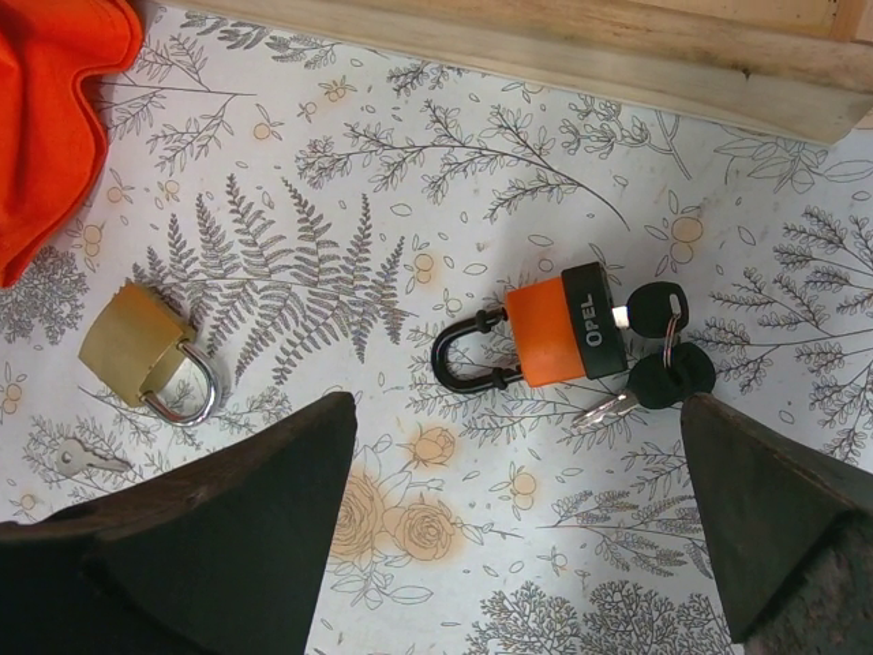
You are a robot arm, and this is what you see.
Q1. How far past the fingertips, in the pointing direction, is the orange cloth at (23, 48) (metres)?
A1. Around 0.219 m forward.

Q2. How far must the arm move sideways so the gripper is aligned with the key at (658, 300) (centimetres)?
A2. Estimate: 5.5 cm right.

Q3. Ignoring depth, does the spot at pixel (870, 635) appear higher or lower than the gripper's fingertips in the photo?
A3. In the photo, the spot at pixel (870, 635) appears lower than the gripper's fingertips.

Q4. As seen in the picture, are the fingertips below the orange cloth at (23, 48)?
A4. Yes.

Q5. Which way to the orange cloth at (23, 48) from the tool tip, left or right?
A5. Left, that's it.

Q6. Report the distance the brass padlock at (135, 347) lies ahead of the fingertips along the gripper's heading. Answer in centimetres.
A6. The brass padlock at (135, 347) is 9.0 cm ahead.

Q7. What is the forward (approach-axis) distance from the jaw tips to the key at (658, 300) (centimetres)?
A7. Still 7.9 cm.

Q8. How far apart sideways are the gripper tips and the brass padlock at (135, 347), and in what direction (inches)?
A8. Just about 7.1 in left.

